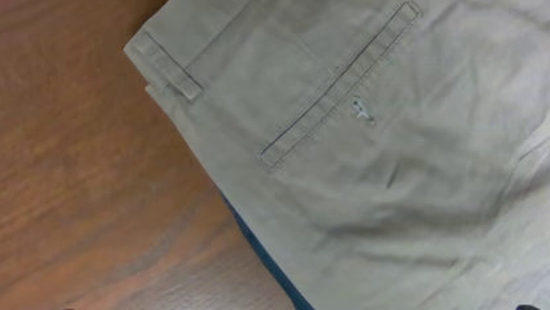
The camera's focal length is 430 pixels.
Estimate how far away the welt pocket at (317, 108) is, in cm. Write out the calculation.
Actual span ≈ 13.7 cm
Opposite edges: (264, 164), (416, 7)
Apparent span = sqrt((416 - 264)^2 + (164 - 7)^2) = 219 px
Depth = focal length * actual span / apparent span = 430 * 13.7 / 219 = 26.9 cm
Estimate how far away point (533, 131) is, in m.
0.282
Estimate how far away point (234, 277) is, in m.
0.301
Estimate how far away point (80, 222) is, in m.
0.286
